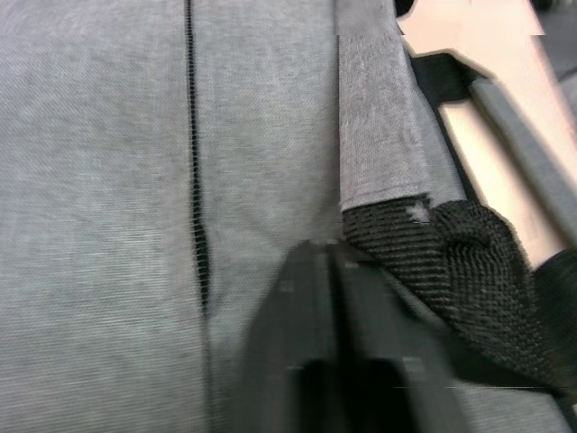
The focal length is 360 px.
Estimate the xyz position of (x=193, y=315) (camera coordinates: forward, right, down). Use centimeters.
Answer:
(8.5, -2.2, 2.4)

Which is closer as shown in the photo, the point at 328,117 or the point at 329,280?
the point at 329,280

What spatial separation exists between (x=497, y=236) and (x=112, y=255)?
0.10m

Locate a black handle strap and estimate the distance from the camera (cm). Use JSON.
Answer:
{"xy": [452, 262], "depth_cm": 8.2}

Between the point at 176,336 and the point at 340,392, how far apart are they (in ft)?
0.13

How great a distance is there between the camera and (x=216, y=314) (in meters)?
0.09

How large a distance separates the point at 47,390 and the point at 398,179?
0.306ft

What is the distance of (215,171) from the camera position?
0.11 meters

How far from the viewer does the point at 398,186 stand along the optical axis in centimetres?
8.9

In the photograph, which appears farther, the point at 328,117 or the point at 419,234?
the point at 328,117

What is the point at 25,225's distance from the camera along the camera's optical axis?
0.10 meters

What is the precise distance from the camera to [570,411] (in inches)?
3.21

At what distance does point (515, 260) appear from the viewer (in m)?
0.08

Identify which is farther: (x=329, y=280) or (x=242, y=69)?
(x=242, y=69)

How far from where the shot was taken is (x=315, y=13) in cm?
13.9

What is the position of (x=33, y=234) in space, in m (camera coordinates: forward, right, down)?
(0.093, -0.066, 0.005)

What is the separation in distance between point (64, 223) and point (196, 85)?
58mm

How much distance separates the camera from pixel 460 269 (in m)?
0.08
